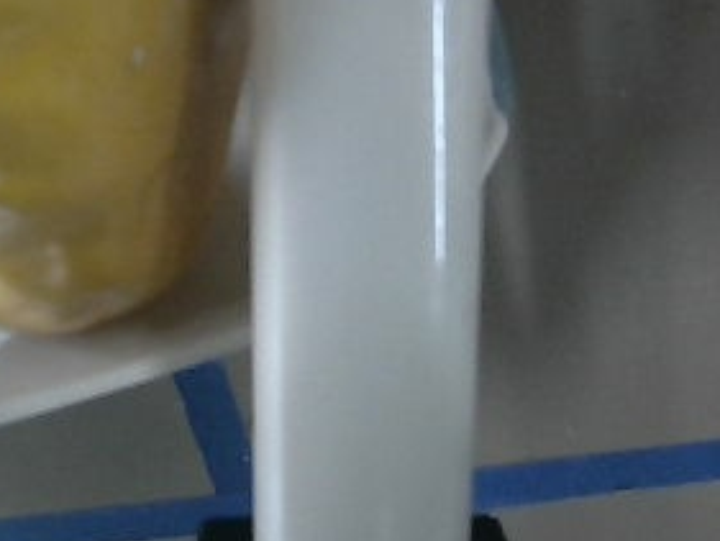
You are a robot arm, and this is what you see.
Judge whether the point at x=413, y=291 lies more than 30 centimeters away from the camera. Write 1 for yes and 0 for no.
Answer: 0
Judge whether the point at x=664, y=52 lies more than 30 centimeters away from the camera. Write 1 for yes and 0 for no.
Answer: 0
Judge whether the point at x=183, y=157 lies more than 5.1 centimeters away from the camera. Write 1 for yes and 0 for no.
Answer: 1
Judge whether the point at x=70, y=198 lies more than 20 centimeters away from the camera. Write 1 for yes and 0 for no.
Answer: 0
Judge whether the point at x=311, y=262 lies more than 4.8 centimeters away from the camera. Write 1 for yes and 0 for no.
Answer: 1
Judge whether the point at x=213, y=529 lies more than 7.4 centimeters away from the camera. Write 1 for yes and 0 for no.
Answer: 1
